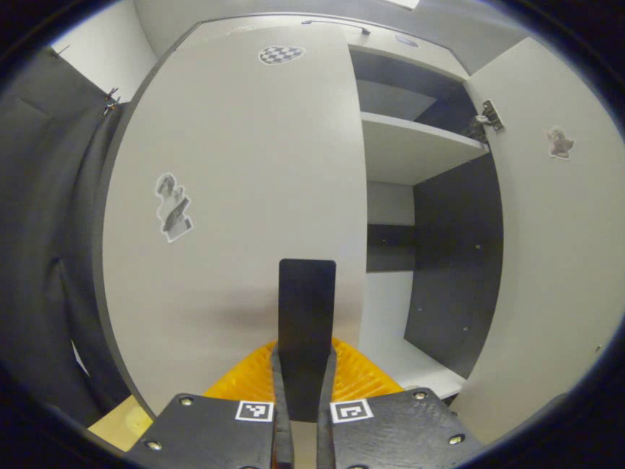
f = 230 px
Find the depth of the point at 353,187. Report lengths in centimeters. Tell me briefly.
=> The point at 353,187 is at a depth of 19.6 cm.
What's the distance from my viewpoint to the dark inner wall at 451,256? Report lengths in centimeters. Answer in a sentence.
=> The dark inner wall at 451,256 has a depth from the camera of 39.6 cm.
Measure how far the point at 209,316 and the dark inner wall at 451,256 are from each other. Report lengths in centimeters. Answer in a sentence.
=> Going straight from the point at 209,316 to the dark inner wall at 451,256 covers 42.8 cm.
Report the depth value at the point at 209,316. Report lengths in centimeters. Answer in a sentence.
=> Along the camera's viewing axis, the point at 209,316 is 17.4 cm out.
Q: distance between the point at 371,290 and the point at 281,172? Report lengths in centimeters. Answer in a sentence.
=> The vector from the point at 371,290 to the point at 281,172 has a length of 40.7 cm.
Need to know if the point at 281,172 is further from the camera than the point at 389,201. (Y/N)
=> N
